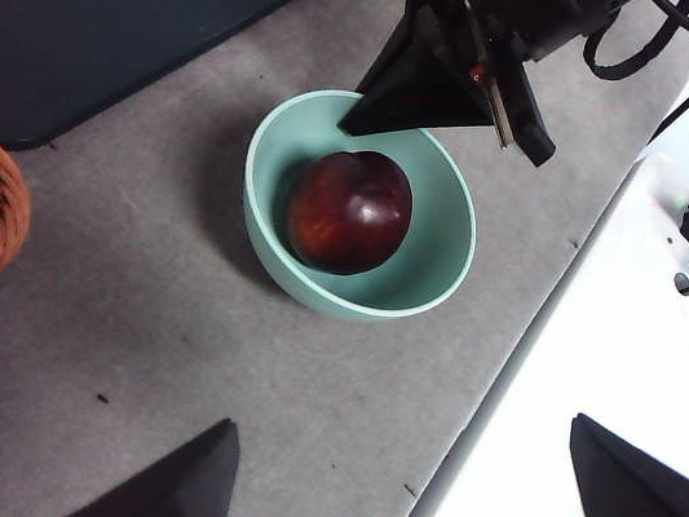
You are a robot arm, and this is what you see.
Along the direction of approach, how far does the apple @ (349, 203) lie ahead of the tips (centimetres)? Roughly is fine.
~17 centimetres
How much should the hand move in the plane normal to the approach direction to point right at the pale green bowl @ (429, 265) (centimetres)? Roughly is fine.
right: 1 centimetre; down: 3 centimetres
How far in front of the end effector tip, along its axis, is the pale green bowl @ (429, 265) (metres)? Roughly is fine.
~0.20 metres
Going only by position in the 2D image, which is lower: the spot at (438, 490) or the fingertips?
the spot at (438, 490)
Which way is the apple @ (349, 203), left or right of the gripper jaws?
left
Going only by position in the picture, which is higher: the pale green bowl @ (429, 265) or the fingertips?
the pale green bowl @ (429, 265)
